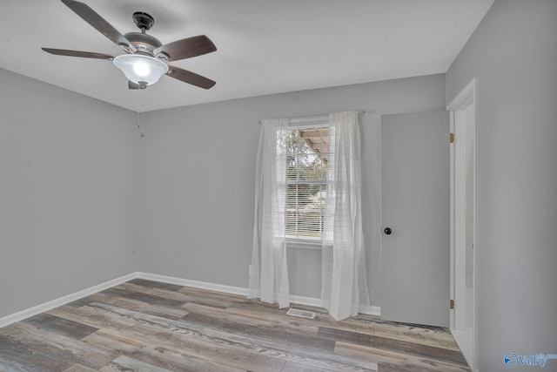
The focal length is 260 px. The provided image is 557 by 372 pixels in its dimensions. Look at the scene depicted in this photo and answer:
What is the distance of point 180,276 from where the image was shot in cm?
391

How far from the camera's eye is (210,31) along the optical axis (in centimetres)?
203

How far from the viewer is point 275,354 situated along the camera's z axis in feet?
7.46

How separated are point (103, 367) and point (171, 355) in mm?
509

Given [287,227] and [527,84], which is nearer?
[527,84]

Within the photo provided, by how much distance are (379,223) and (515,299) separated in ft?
5.21

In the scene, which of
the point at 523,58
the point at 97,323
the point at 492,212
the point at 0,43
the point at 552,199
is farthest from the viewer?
the point at 97,323

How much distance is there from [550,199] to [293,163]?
2414mm

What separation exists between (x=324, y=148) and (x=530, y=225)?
7.06ft

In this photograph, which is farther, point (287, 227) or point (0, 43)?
point (287, 227)

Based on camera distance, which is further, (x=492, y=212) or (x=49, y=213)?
(x=49, y=213)

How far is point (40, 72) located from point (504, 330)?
4451 millimetres

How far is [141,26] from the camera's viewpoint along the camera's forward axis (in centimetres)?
184

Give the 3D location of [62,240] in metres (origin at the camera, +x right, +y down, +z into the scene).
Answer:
(-2.63, 0.67, 3.21)

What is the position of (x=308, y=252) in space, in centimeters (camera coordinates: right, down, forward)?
(37, 81, 323)

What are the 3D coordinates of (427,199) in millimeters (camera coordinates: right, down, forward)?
(1501, 131, 2656)

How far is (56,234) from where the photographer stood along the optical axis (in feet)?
10.3

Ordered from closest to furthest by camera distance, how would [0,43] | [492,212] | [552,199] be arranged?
1. [552,199]
2. [492,212]
3. [0,43]

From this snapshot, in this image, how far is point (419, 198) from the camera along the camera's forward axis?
2.69 metres

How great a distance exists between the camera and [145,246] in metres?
4.13

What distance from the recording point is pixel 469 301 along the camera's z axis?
2.57m

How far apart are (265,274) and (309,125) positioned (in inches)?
76.0

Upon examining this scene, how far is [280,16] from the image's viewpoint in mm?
1849
